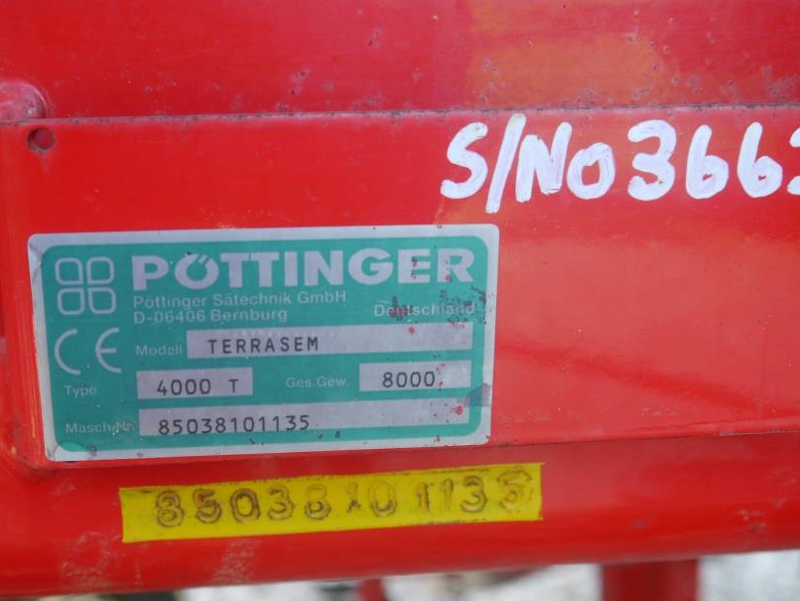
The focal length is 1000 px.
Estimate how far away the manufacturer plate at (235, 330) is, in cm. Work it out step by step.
Endpoints: (35, 348), (493, 336)
Physical size ≈ 10.4 cm
Apparent size = √((493 − 35)² + (348 − 336)²) = 458 px
Depth = focal length × physical size / apparent size = 1000 × 10.4 / 458 = 22.7 cm
